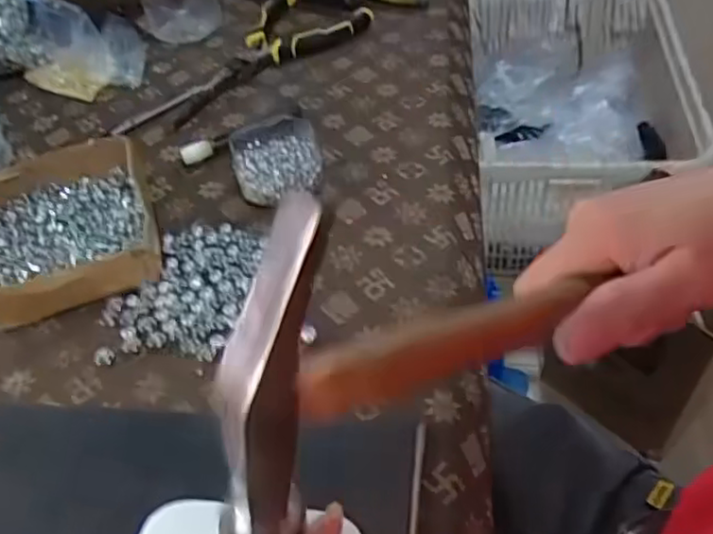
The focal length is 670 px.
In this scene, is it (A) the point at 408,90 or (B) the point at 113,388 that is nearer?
(B) the point at 113,388

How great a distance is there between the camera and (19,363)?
45.3 centimetres

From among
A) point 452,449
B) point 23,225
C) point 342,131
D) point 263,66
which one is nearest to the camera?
point 452,449

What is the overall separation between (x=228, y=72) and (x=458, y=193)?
0.26 meters

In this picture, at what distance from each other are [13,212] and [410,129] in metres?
0.33

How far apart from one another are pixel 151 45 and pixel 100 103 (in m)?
0.10

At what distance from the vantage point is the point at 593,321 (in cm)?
27.1

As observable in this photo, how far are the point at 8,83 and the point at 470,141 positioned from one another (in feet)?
1.52

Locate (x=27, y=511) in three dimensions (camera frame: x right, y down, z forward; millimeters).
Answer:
(-181, 135, 369)

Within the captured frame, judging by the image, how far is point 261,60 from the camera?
2.124ft

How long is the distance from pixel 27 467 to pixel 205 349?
0.12 metres

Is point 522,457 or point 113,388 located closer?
point 113,388

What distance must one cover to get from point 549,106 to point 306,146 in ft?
3.77

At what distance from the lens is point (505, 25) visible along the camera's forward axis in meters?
1.58

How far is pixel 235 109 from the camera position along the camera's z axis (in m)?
0.62

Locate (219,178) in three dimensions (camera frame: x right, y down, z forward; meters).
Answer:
(-0.114, -0.074, 0.563)

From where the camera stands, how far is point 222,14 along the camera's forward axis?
2.383 feet

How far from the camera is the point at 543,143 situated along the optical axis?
4.497 feet

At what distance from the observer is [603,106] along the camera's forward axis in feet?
4.94

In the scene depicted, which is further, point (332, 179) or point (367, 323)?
point (332, 179)

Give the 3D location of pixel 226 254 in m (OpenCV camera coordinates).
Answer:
(-0.095, -0.009, 0.494)

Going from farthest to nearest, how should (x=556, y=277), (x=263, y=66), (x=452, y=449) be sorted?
1. (x=263, y=66)
2. (x=452, y=449)
3. (x=556, y=277)

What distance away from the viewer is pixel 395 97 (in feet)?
2.01
